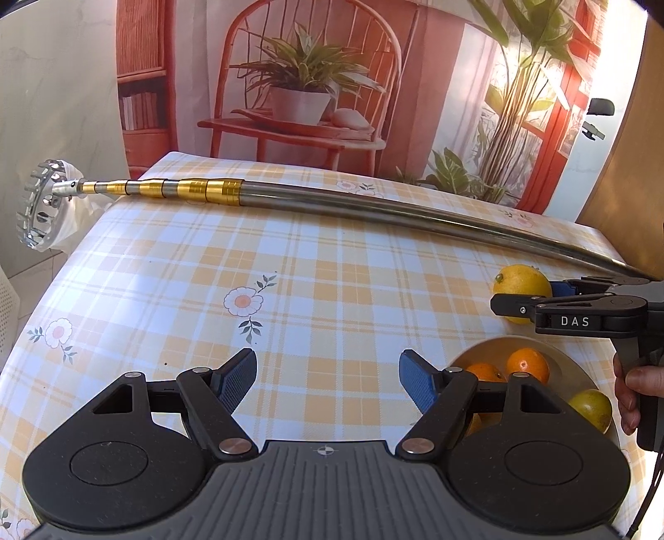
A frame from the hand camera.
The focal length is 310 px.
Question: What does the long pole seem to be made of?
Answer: It seems to be made of metal.

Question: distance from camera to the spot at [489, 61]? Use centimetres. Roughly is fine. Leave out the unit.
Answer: 49

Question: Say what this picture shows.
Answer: A gripper's view of a table with a checked, flowered tablecloth, a long metal pole lying across it, and some fruit at the right, where a hand holds another gripper device.

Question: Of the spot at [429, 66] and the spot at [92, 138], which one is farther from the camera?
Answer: spot at [92, 138]

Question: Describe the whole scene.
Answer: A table is covered with a pale checked cloth printed with flowers, and a long pole with a clawed end lies across the far side. At the right, a person's hand holds a black gripper device near a yellow fruit and a bowl of fruit. Behind the table is a printed backdrop showing a red chair and potted plants, and the camera's own dark gripper fills the bottom of the view.

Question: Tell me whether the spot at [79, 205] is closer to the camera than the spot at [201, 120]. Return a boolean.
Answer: true

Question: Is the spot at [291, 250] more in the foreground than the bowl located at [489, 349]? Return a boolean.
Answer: false

